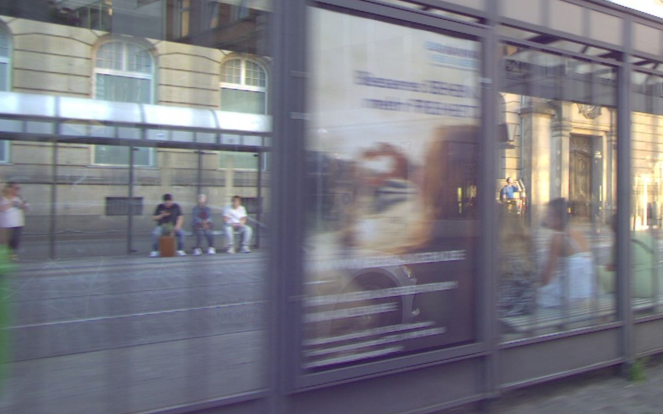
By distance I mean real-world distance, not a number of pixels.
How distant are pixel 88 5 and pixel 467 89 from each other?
2473 mm

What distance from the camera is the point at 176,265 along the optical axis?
34.8 feet

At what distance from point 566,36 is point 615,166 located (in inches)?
37.9

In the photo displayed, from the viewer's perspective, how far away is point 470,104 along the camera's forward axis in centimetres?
310

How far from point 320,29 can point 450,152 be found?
985 millimetres

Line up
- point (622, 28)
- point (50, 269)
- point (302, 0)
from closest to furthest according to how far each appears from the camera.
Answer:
point (302, 0), point (622, 28), point (50, 269)

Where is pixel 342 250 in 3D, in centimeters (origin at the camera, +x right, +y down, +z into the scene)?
(6, 21, 287)

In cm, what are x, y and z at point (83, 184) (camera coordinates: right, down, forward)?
(-639, -59, 1556)

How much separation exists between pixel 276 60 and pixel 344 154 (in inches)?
22.2

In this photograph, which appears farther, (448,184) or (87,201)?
(87,201)

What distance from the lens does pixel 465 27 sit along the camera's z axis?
3022 mm

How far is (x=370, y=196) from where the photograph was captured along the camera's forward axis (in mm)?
2908

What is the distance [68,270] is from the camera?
9.89 metres

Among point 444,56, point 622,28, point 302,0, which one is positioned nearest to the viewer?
point 302,0

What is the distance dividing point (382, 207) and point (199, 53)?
1159 mm

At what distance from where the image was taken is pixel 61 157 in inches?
614

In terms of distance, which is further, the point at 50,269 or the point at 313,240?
the point at 50,269

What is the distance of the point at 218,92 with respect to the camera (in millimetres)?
17870

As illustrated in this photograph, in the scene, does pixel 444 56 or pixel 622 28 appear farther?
pixel 622 28

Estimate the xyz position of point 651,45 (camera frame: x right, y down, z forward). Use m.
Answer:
(2.42, -1.18, 3.84)

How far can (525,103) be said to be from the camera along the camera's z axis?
326cm

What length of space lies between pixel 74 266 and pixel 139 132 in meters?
2.60

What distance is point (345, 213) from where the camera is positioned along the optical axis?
2.82 metres
